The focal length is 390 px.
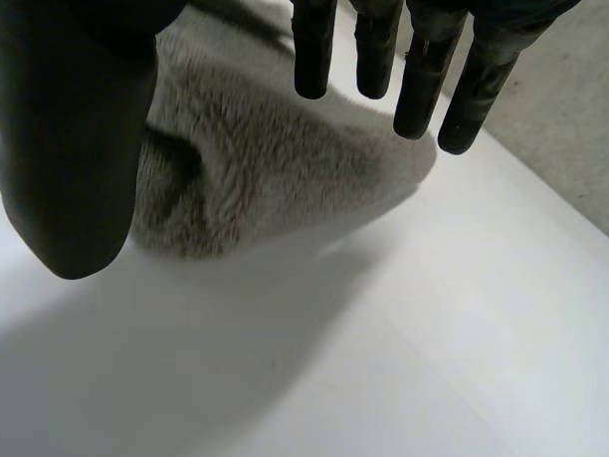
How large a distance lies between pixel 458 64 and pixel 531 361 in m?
0.54

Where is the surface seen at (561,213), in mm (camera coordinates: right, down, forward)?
(346, -20, 527)

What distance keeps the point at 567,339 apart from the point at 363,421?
202 millimetres

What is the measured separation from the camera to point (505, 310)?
0.25 m

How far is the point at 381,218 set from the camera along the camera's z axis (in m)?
0.25

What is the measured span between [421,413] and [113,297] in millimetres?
130

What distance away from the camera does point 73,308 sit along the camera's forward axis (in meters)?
0.13

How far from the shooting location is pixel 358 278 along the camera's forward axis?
7.81 inches

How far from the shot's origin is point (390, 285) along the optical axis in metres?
0.21

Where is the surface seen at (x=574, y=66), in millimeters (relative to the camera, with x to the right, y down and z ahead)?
(378, -227, 547)

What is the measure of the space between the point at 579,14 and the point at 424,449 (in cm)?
62.2

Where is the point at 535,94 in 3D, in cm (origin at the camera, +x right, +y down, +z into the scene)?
(34.4, -20.0, 58.1)

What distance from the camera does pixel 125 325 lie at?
13.2 cm

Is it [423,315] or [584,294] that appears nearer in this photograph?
[423,315]

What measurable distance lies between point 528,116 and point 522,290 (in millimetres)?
423

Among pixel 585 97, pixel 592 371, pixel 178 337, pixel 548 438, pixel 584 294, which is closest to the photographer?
pixel 178 337

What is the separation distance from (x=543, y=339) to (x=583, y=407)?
4.2cm

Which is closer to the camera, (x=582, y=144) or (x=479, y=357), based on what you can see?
(x=479, y=357)

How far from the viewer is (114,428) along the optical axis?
113 mm

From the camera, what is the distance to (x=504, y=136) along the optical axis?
2.039ft

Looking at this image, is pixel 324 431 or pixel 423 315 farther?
pixel 423 315

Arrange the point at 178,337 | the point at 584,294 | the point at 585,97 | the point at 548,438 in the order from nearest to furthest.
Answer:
the point at 178,337
the point at 548,438
the point at 584,294
the point at 585,97

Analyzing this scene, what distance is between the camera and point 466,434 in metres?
0.17
